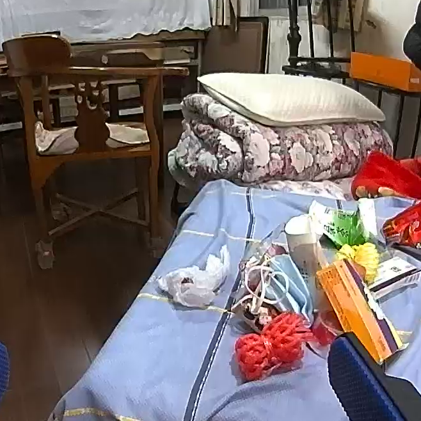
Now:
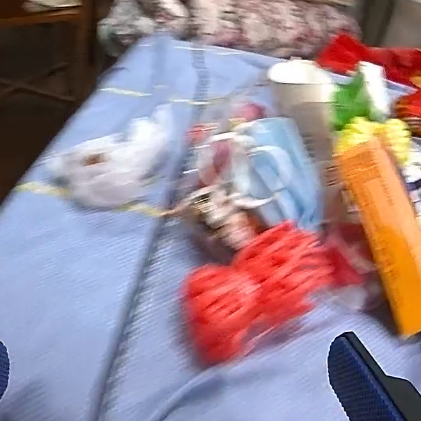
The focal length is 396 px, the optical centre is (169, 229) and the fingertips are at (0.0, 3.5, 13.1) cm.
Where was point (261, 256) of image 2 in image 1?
[274, 327]
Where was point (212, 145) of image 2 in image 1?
[252, 272]
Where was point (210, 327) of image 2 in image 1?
[248, 362]
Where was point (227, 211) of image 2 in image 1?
[259, 306]
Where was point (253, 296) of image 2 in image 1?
[271, 346]
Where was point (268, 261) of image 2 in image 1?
[278, 329]
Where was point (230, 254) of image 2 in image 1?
[260, 328]
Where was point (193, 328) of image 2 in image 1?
[240, 363]
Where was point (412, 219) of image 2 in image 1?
[364, 303]
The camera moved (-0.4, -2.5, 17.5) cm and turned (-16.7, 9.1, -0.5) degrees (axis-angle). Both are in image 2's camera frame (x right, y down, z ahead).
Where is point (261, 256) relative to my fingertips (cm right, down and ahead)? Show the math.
Same point in image 1: (274, 327)
Lens distortion: too large to triangulate
Depth by eye ≈ 17.0 cm
Right of the camera = (x - centre x) × depth / focal length = (261 - 169) × 17.0 / 396 = 3.9 cm
Down from the camera = (y - centre y) × depth / focal length = (256 - 229) × 17.0 / 396 = 1.2 cm
Offset = (right, down, depth) - fingertips = (3.9, 1.2, 17.0) - (0.0, 3.5, 13.1) = (3.9, -2.3, 3.9) cm
Between the fingers? no
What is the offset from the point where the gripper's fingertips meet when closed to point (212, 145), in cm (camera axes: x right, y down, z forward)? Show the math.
Same point in image 1: (252, 272)
Lens distortion: small
Corrected for the turn = (252, 272) rotated by (16.7, -9.1, 0.5) degrees = (188, 156)
Parallax in x = 188 - 212 = -24 px
Pixels from centre = 188 - 169 = 19 px
Depth = (focal length × move right - pixels from centre × move ahead) / parallax = (396 × (-0.4) - 19 × 17.5) / (-24) = (-158.4 - 332.5) / (-24) = -490.9 / (-24) = 20.5 cm
Right of the camera = (x - centre x) × depth / focal length = (212 - 169) × 20.5 / 396 = 2.2 cm
Down from the camera = (y - centre y) × depth / focal length = (145 - 229) × 20.5 / 396 = -4.3 cm
Offset = (right, down, depth) - fingertips = (2.2, -4.3, 20.5) - (0.0, 3.5, 13.1) = (2.2, -7.8, 7.4) cm
Between the fingers? no
